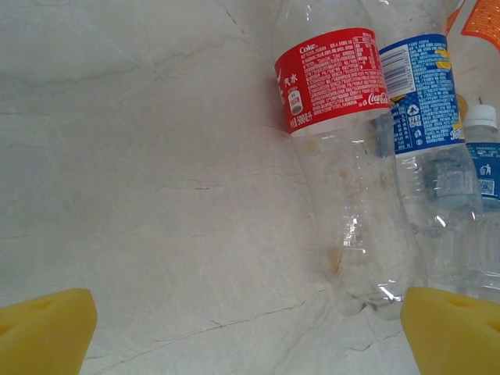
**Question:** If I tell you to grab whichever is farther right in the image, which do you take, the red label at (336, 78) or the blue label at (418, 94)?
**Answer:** the blue label

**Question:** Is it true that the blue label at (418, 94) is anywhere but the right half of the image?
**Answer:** no

